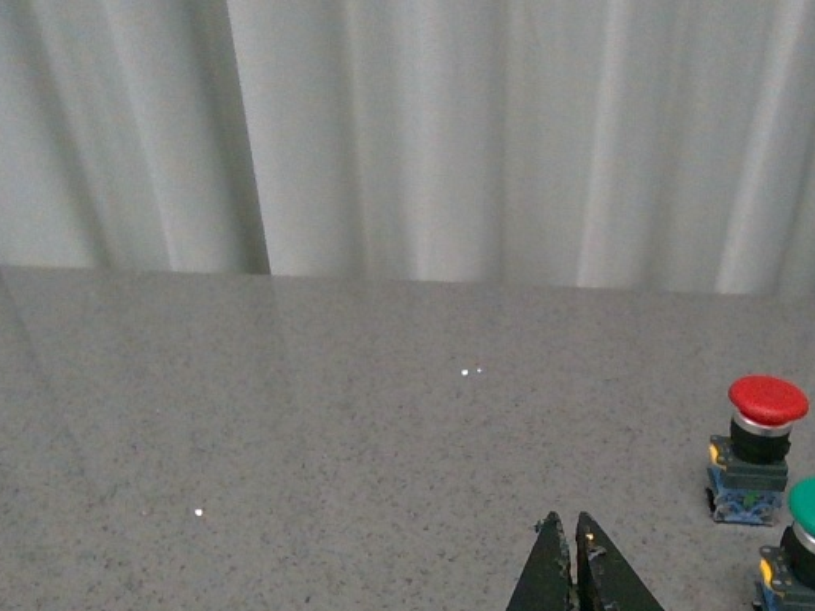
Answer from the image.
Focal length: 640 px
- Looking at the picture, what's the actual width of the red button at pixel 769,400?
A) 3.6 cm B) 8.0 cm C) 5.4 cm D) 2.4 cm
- A
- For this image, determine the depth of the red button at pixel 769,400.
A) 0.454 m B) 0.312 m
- B
